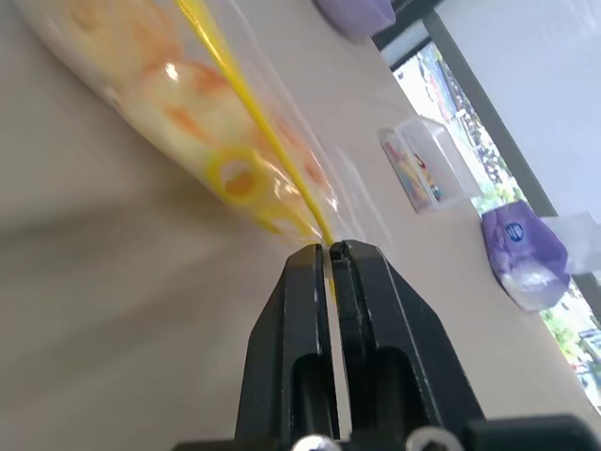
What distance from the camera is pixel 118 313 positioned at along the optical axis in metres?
0.122

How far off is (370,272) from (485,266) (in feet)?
1.450

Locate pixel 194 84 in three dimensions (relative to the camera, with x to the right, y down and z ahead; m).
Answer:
(-0.033, -0.046, 0.120)

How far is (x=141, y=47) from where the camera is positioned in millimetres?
122

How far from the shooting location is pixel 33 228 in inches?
4.48

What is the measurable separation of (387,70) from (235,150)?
491 millimetres

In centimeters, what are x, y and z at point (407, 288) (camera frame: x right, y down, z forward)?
(2.2, 1.3, 7.3)

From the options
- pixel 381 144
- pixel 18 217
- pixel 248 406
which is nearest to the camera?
pixel 248 406

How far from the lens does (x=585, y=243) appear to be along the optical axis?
452 mm

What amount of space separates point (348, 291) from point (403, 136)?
13.65 inches

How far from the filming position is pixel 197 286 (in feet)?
0.482

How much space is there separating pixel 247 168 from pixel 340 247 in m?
0.042

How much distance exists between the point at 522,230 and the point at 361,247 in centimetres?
46.0

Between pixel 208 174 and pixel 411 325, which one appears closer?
pixel 411 325

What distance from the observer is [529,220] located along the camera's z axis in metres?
0.469

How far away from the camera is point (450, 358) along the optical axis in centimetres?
6.1

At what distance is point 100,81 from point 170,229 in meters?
0.058

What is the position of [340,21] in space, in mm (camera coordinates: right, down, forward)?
(51, -239, 432)

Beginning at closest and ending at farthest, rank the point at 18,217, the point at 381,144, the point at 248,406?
the point at 248,406
the point at 18,217
the point at 381,144

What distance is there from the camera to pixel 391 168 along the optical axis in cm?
38.6

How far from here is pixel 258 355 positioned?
65 millimetres

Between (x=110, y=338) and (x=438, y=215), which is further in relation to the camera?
(x=438, y=215)
